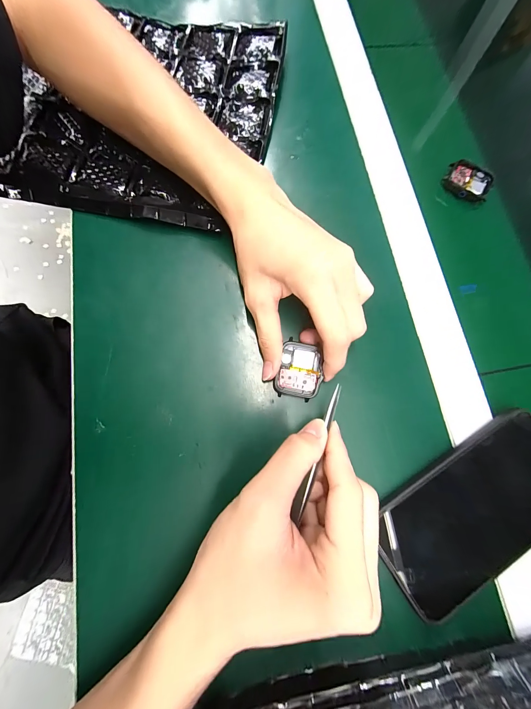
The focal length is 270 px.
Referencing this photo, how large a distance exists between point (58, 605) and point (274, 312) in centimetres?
109.7

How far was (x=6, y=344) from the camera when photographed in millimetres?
278

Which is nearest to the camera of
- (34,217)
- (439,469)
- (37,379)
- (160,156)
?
(439,469)

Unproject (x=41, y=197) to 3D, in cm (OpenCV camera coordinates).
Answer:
(-21.1, -14.8, 25.2)

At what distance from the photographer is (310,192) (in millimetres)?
281

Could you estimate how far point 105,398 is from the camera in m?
0.215

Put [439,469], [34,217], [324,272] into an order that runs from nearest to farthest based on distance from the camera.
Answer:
[324,272]
[439,469]
[34,217]

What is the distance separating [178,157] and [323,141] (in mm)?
167

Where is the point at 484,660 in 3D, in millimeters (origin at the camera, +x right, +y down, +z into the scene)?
(138, 192, 168)

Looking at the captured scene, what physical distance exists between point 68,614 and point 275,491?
3.462ft

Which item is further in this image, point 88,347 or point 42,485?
point 42,485

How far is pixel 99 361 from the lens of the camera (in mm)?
221

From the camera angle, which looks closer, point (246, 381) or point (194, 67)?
point (246, 381)

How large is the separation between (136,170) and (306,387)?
0.266 m

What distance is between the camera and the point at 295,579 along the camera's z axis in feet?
0.415

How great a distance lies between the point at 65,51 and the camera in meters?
0.201

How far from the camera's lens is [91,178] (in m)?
0.257

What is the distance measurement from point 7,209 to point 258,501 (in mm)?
1530

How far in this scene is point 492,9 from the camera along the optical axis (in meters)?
0.531

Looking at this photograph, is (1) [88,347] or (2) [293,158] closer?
(1) [88,347]

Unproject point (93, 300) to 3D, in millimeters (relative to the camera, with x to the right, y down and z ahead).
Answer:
(-149, -46, 232)

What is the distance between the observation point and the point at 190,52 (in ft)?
0.970

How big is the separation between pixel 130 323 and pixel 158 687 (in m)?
0.224
